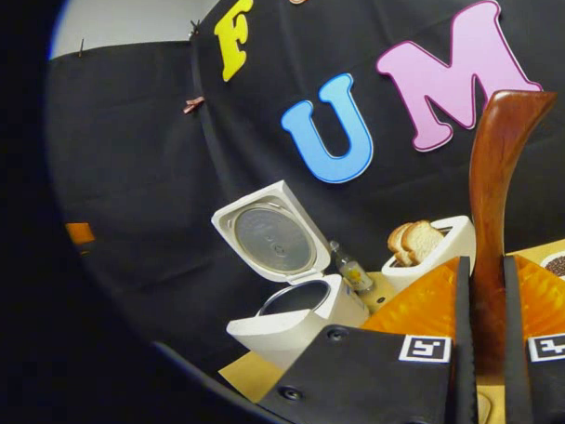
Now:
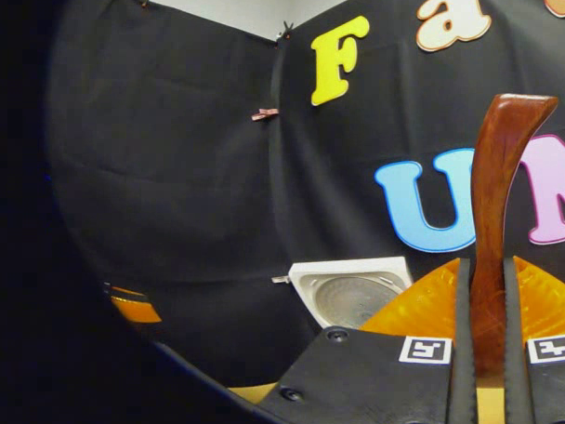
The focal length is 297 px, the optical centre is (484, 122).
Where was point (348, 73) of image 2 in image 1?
[244, 44]
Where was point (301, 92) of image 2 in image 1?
[214, 74]
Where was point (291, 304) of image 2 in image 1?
hidden
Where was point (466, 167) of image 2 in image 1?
[345, 93]
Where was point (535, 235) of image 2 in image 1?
[418, 142]
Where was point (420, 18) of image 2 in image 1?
out of view
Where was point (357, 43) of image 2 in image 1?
[246, 17]
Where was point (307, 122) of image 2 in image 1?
[224, 97]
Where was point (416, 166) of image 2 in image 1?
[308, 104]
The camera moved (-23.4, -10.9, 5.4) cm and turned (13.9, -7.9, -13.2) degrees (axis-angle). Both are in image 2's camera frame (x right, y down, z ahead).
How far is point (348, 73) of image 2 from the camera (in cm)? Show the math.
Match in image 1: (244, 44)
Lens distortion: too large to triangulate
Depth ≈ 100.1 cm
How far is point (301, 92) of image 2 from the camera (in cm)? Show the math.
Match in image 1: (214, 74)
Lens distortion: too large to triangulate
Depth ≈ 104.8 cm
